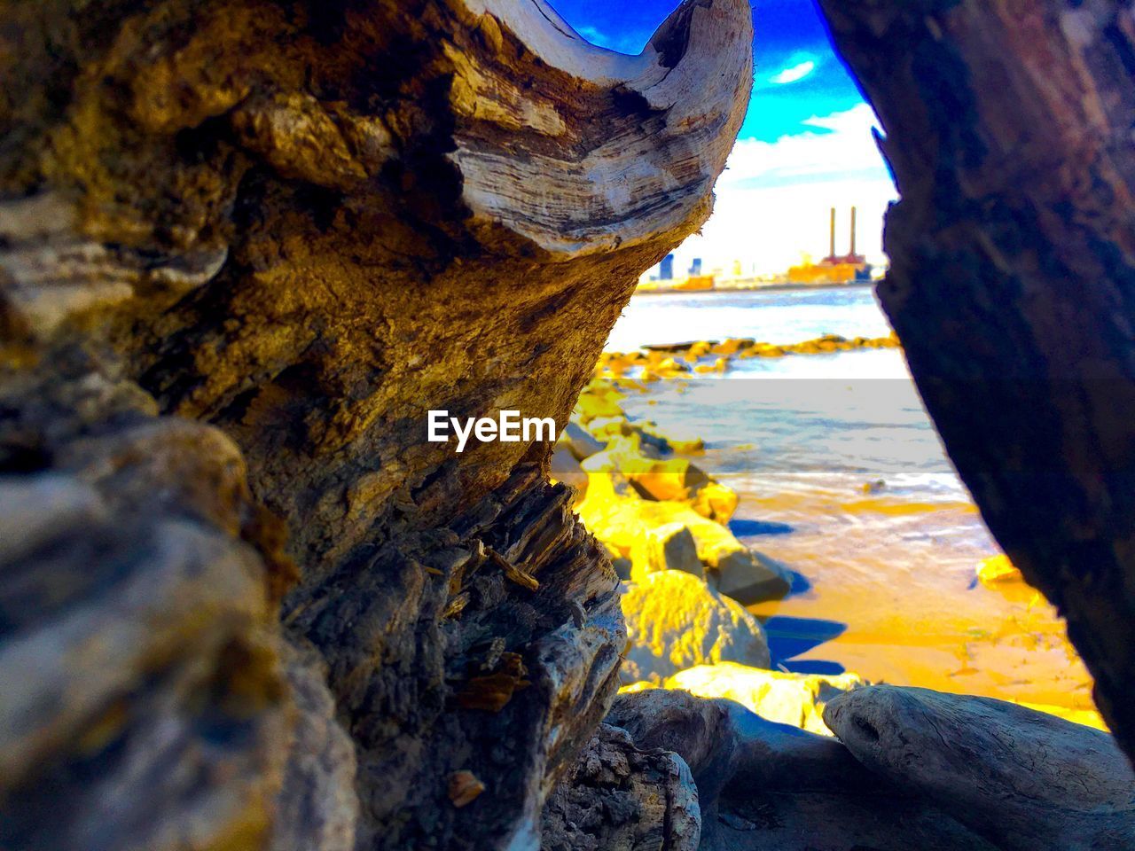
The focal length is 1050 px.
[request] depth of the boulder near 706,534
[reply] Roughly 379.8 centimetres.
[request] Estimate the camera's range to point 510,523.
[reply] Roughly 194.4 centimetres.
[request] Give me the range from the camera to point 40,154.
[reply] Roughly 140.4 centimetres.
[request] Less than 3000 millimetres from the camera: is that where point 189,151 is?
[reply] Yes.
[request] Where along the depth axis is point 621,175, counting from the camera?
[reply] Roughly 178.2 centimetres.
